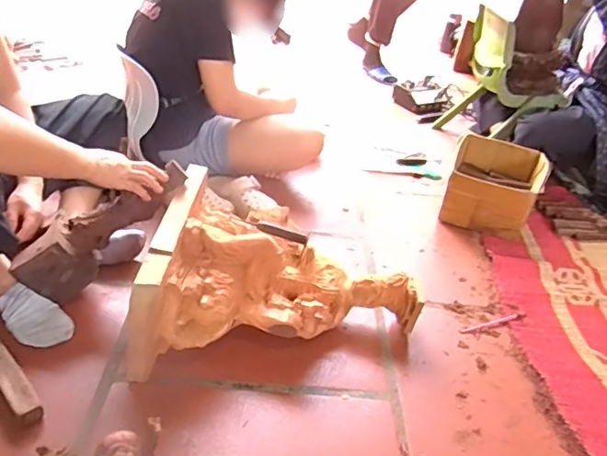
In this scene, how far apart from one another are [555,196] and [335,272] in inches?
35.44

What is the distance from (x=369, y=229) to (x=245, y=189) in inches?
13.79

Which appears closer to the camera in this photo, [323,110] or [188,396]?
[188,396]

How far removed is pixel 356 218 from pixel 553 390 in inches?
26.28

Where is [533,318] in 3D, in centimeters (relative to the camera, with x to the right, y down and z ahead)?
(50.3, 19.8, 115.2)

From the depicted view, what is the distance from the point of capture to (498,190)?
1353 millimetres

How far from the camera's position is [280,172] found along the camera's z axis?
1544 millimetres

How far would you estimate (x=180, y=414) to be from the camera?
877 mm

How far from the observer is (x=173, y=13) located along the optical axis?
1.35 metres

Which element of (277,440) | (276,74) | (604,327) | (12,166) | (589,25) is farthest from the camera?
(276,74)

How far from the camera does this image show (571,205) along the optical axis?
62.06 inches

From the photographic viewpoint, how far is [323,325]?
1020 millimetres

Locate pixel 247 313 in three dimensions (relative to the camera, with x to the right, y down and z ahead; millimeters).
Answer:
(-101, 156, 957)

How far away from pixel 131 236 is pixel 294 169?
55.2 cm

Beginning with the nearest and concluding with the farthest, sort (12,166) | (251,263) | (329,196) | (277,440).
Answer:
(12,166)
(277,440)
(251,263)
(329,196)

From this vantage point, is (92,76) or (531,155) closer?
(531,155)

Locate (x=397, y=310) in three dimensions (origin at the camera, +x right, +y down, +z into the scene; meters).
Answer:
(0.189, 0.165, 1.058)

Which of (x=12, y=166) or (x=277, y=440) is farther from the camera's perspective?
(x=277, y=440)

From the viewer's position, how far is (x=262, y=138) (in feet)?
4.79

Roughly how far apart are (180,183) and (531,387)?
0.78 meters

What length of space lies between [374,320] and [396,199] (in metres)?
0.53

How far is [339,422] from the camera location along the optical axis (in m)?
0.90

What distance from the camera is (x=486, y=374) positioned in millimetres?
1017
